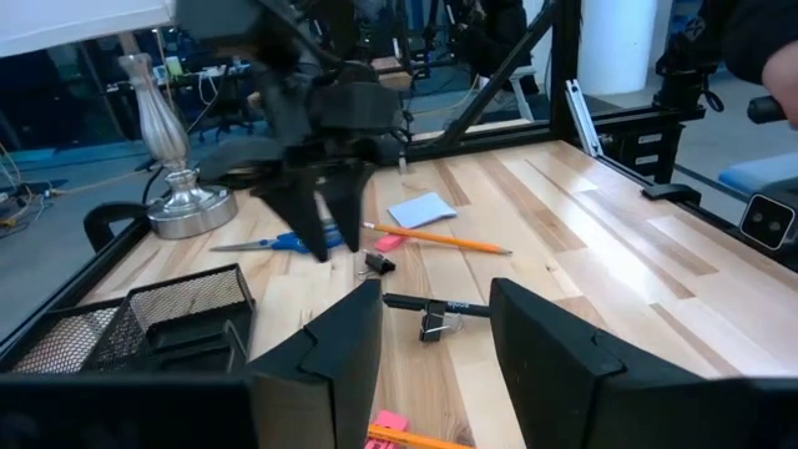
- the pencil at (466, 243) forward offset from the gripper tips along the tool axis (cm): 33
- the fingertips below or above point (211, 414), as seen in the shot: above
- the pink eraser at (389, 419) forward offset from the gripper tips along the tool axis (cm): 11
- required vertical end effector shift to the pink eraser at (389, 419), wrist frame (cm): down 16
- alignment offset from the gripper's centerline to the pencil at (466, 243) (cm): right 6; down 12
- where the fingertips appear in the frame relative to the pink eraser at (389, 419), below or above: above
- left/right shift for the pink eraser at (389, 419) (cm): left 2
